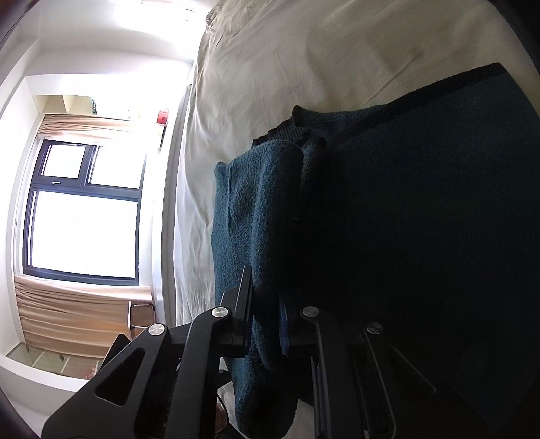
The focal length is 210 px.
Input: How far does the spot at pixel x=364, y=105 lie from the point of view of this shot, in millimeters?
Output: Roughly 132 mm
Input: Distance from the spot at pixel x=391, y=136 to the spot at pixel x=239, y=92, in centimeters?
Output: Roughly 29.8 cm
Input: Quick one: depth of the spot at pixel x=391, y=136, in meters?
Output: Roughly 0.114 m
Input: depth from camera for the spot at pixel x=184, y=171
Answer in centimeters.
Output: Roughly 55.3 cm
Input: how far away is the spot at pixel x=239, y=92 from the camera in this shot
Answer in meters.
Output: Roughly 0.322 m
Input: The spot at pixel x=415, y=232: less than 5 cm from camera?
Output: No
